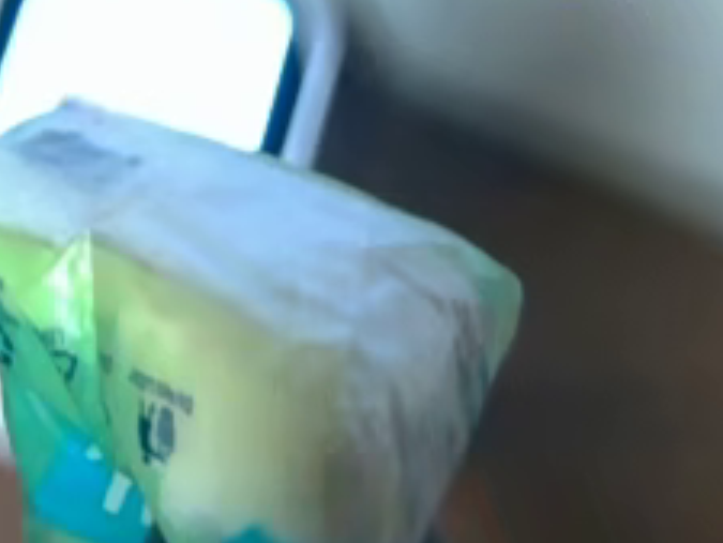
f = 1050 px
Query: depth of the spot at 107,297
A) 8.6 centimetres
B) 14.3 centimetres
Result: A)
Query: Estimate the camera's range to the spot at 197,396.
A) 4.7 centimetres
B) 8.0 centimetres
Result: B)
Query: checking depth order, the spot at 342,81 or the spot at 303,11 nearer the camera?
A) the spot at 303,11
B) the spot at 342,81
Result: A)
Query: Camera-wise, the spot at 94,306 or the spot at 91,20, which is closer?
A) the spot at 94,306
B) the spot at 91,20
Result: A)
